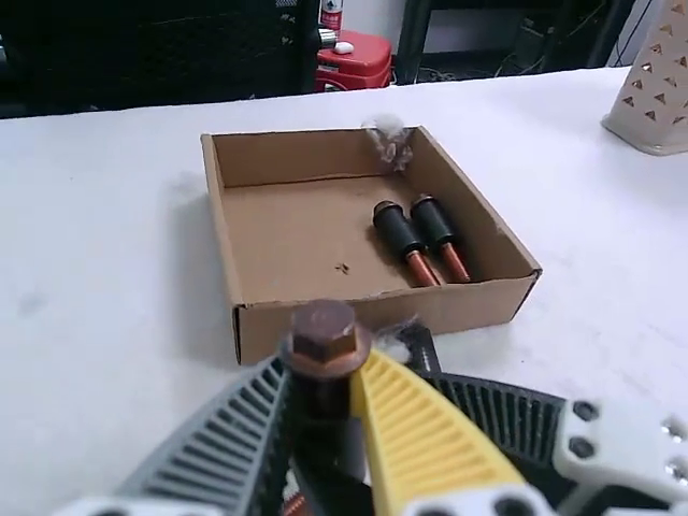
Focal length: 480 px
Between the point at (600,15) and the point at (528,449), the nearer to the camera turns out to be the point at (528,449).
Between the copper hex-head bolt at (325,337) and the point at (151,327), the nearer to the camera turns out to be the copper hex-head bolt at (325,337).
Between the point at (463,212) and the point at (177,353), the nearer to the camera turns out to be the point at (177,353).
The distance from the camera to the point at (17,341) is 26 cm.
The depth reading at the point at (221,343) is 27 cm.
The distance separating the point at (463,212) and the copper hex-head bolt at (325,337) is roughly 25 cm.
